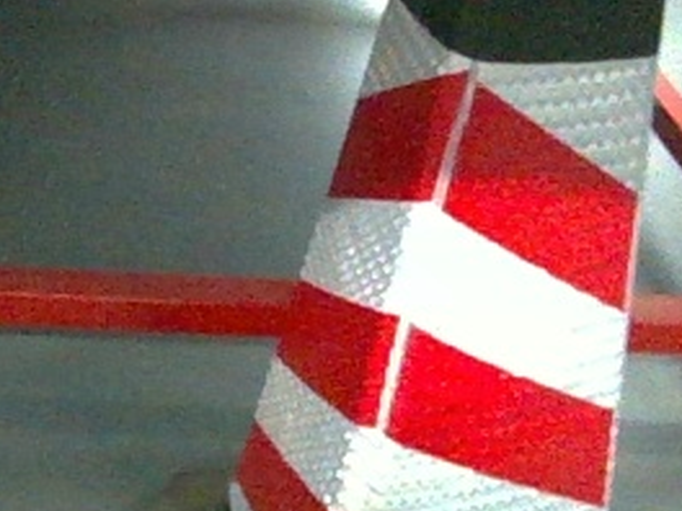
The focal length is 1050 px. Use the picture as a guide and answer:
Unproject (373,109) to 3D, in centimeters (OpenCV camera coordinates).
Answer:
(1.6, -7.7, 55.7)

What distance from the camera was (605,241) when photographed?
54.2 cm

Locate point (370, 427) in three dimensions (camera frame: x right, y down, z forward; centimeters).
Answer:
(1.4, 9.0, 56.2)

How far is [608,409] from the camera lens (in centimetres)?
59.7

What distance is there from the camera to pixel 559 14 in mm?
480

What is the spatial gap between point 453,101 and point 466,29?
0.109 feet

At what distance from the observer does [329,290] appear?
603 mm

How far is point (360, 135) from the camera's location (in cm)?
57.1

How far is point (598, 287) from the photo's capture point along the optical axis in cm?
55.5

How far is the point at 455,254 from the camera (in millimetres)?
518

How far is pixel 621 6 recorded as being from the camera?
48.8 centimetres

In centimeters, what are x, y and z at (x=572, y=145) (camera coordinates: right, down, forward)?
(10.7, -5.2, 51.1)

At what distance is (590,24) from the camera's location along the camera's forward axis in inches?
19.15

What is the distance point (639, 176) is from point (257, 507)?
33.5 centimetres

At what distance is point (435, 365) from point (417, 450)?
0.053 meters
